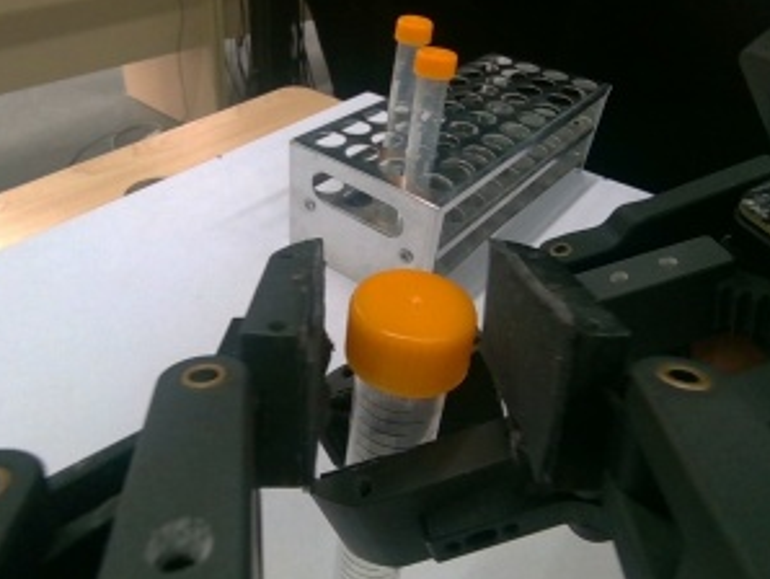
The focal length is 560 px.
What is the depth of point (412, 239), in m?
0.29
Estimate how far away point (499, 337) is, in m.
0.10
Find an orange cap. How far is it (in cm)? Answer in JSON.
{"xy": [412, 308], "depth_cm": 9.6}
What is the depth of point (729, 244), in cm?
11.9
